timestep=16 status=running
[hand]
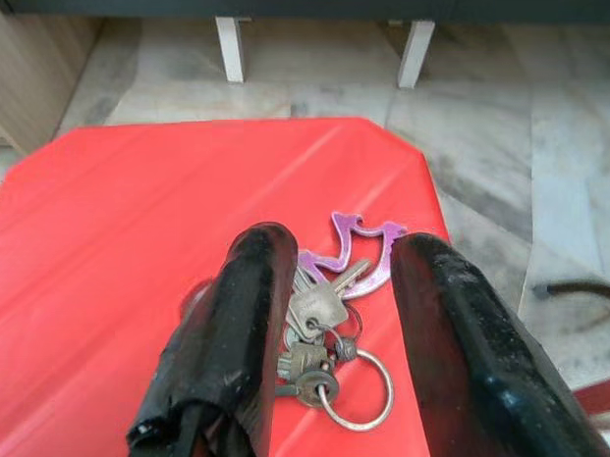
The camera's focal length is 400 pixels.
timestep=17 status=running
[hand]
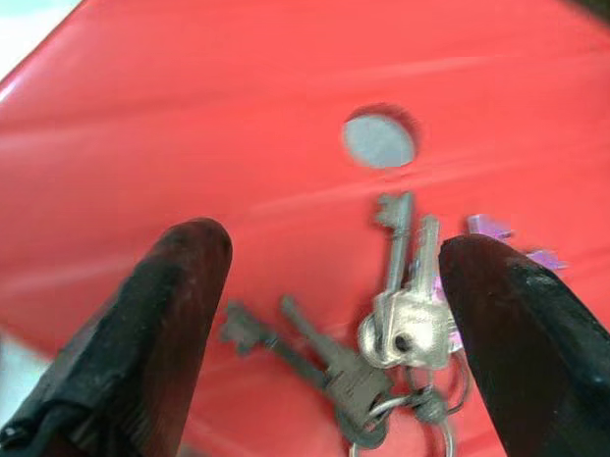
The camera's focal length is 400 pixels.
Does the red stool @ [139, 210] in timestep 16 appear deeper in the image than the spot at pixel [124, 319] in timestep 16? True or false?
true

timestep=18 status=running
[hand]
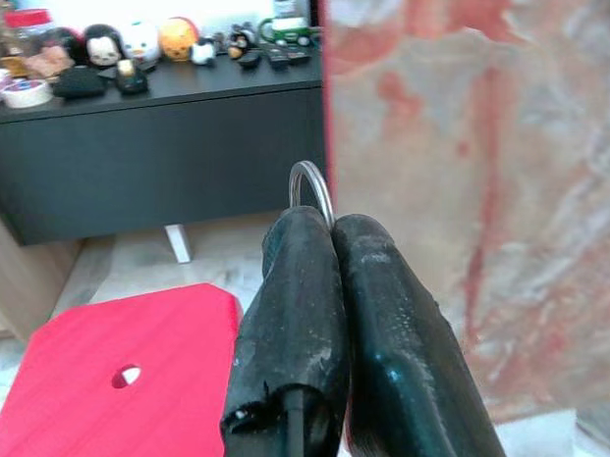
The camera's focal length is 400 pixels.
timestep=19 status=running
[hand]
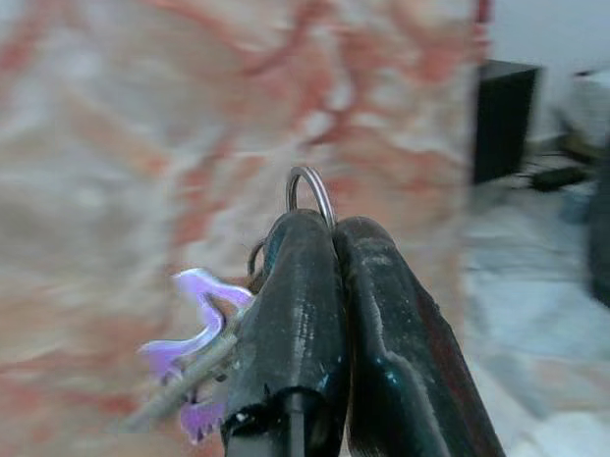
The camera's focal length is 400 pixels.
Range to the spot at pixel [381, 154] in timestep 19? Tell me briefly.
Close to 40.8 cm.

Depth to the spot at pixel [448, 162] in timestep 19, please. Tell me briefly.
Somewhere near 44.2 cm.

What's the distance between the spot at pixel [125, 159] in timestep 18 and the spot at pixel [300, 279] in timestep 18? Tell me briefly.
roughly 98.2 cm

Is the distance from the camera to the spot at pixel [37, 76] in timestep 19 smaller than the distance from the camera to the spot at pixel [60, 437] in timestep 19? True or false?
true

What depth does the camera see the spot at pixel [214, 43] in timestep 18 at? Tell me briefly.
Roughly 110.9 cm.

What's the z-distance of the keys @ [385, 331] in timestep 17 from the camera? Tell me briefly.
Somewhere near 12.2 cm.

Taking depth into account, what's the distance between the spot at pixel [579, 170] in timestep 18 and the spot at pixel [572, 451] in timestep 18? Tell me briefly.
approx 73.0 cm

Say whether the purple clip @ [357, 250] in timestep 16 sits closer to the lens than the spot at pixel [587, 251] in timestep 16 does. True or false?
true

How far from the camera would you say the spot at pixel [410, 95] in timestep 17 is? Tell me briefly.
17.6 cm or so.

